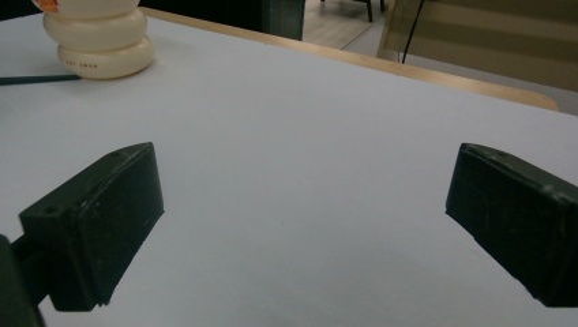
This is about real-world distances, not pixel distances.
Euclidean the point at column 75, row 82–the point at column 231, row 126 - 20.2 centimetres
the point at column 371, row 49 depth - 237.8 centimetres
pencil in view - 1
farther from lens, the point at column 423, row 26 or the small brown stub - no small brown stub in this image
